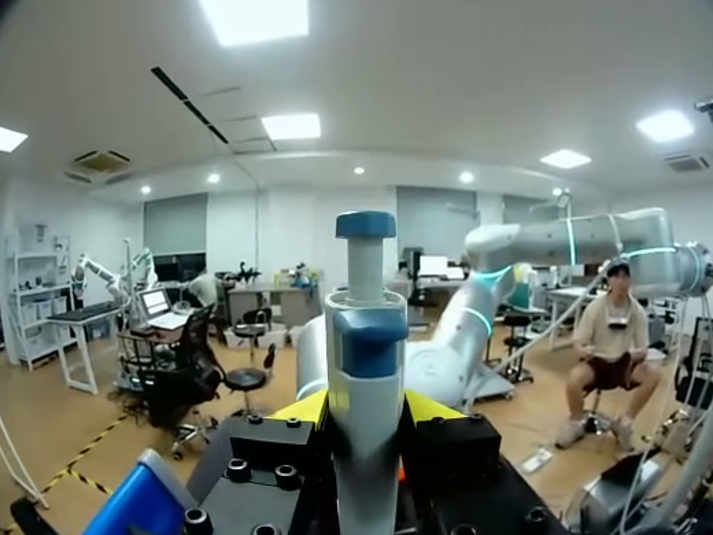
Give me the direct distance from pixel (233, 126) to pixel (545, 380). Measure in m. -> 4.19 m
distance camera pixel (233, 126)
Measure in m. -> 2.72 m
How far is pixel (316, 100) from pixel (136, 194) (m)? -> 4.24 m
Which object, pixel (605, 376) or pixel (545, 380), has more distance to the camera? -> Pixel (545, 380)
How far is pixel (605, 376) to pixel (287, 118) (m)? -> 3.48 m
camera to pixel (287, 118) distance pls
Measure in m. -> 2.64 m
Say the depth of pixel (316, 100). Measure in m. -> 2.39 m
